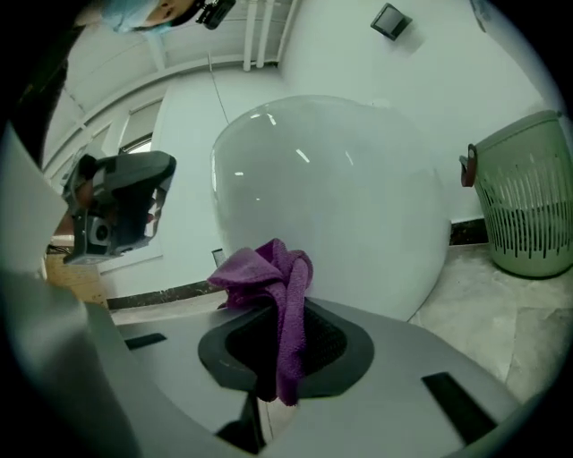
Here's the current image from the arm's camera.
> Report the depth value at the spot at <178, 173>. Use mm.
approximately 855 millimetres
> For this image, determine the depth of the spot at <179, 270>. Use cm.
approximately 77.3 centimetres
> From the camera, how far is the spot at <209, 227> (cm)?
approximately 86.9 centimetres
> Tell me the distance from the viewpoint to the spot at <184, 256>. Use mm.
approximately 797 millimetres
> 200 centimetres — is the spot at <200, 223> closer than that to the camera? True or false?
true
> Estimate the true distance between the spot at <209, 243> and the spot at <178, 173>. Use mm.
approximately 638 millimetres
